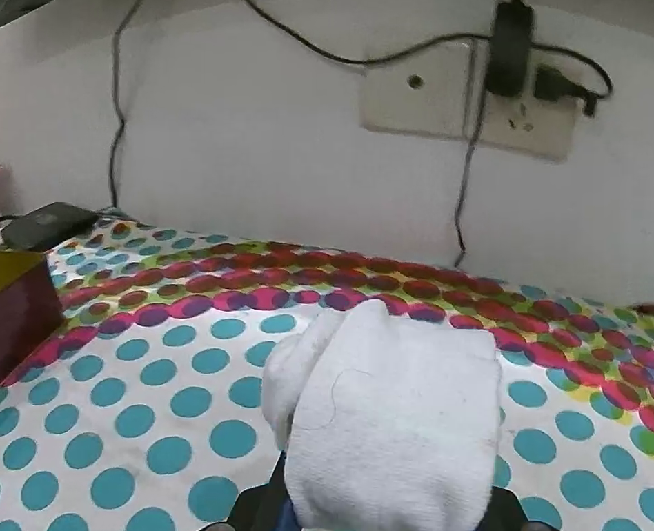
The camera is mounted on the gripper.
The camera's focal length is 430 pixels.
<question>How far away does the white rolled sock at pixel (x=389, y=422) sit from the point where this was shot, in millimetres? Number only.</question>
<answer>88</answer>
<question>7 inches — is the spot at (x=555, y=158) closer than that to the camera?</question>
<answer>No.</answer>
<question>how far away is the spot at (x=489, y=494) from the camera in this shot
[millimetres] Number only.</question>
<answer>74</answer>
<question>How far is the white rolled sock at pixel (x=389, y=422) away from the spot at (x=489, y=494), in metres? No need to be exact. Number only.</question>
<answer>0.03</answer>
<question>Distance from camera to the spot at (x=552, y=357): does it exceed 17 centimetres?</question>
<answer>Yes.</answer>
